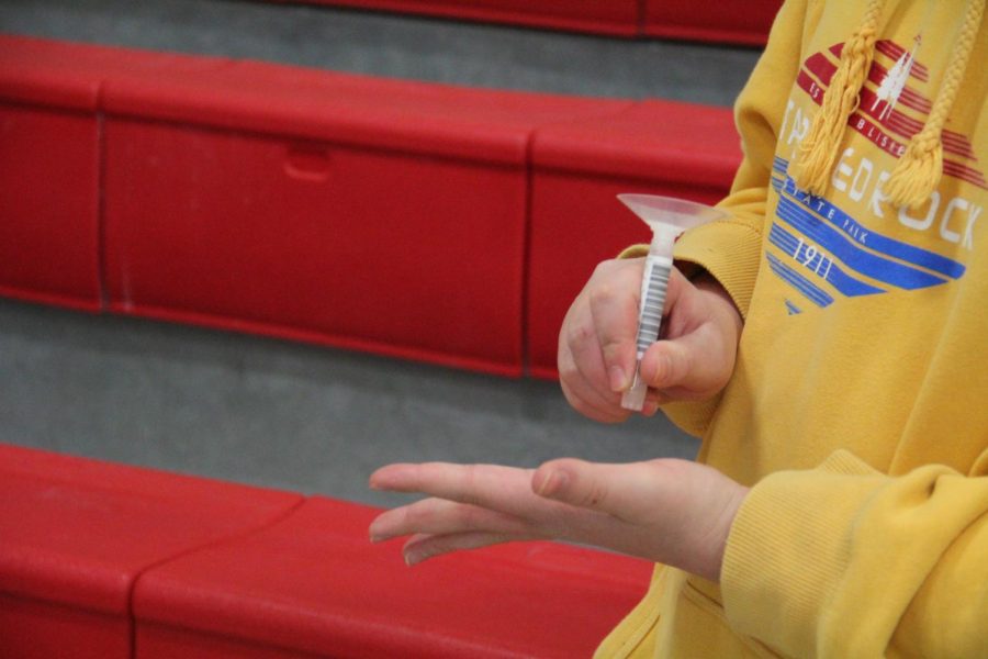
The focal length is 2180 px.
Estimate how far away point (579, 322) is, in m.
1.050
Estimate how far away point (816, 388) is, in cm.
99.7
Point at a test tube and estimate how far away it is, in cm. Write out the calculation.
Pixel: (658, 269)
Edge pixels: (633, 410), (671, 197)
Size in the image = √((671 - 633)² + (410 - 197)²) = 216 px
True size ≈ 10.0 cm
Depth = focal length · true size / size in the image = 2180 · 10.0 / 216 = 100.9 cm
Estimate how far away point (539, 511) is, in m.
0.976
